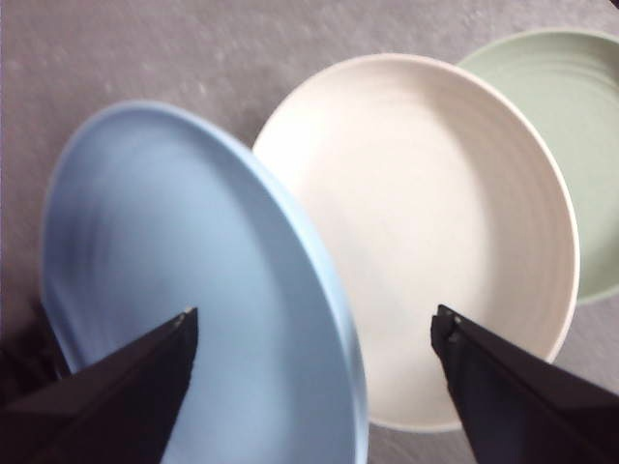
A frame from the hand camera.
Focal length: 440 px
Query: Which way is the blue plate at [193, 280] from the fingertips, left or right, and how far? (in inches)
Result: 2.1 to the left
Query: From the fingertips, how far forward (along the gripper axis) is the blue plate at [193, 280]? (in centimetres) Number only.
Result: 6.0
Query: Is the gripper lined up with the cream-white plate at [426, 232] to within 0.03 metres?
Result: No.
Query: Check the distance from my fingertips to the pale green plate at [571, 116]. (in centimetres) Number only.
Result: 29.5
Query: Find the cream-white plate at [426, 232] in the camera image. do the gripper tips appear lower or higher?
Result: Lower.
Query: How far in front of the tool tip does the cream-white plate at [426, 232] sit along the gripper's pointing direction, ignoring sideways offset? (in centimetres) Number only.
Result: 11.0
